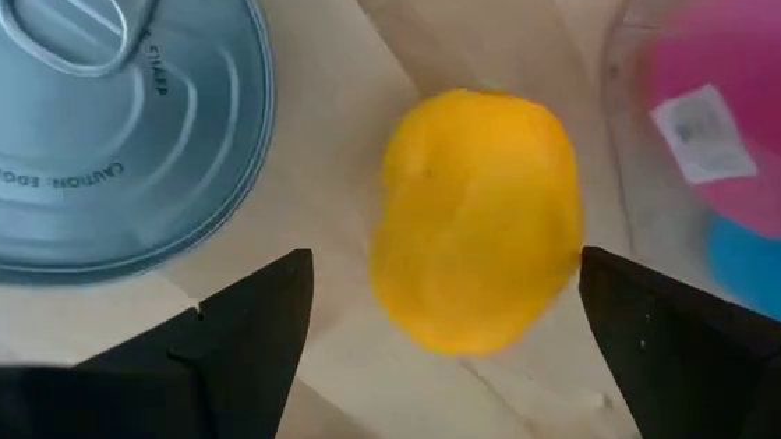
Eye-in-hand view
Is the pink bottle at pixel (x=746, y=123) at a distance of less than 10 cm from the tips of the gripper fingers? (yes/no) Yes.
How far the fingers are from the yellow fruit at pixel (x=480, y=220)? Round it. 2 cm.
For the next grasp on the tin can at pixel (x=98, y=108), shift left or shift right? Left.
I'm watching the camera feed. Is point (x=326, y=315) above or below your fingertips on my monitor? Below.
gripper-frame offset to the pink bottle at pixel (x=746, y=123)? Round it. Right 8 cm, up 3 cm, forward 2 cm.
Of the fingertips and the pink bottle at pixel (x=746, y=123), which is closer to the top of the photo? The pink bottle at pixel (x=746, y=123).
